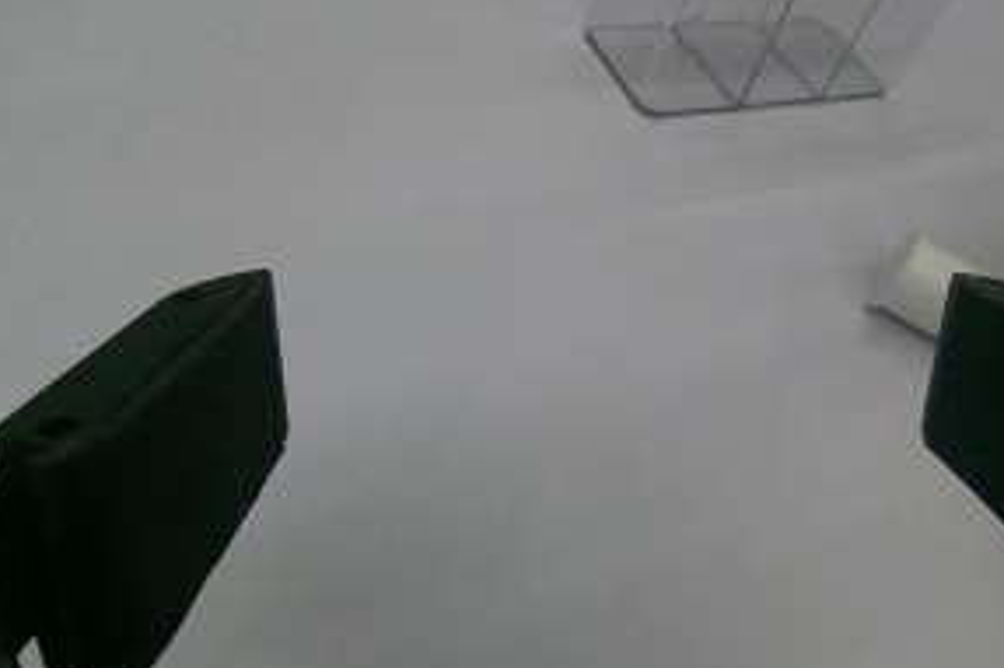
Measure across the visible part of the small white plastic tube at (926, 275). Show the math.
Actual size ≈ 2.4 cm
Endpoints: (900, 320), (941, 250)
Apparent size = √((941 - 900)² + (320 - 250)²) = 81 px
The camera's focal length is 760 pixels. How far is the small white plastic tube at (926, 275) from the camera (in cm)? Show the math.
Depth = focal length × actual size / apparent size = 760 × 2.4 / 81 = 22.5 cm
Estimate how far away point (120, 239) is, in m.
0.199
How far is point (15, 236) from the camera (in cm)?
19.2
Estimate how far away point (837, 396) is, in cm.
21.7
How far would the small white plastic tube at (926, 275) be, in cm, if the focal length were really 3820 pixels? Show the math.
Depth = focal length × actual size / apparent size = 3820 × 2.4 / 81 = 113.2 cm
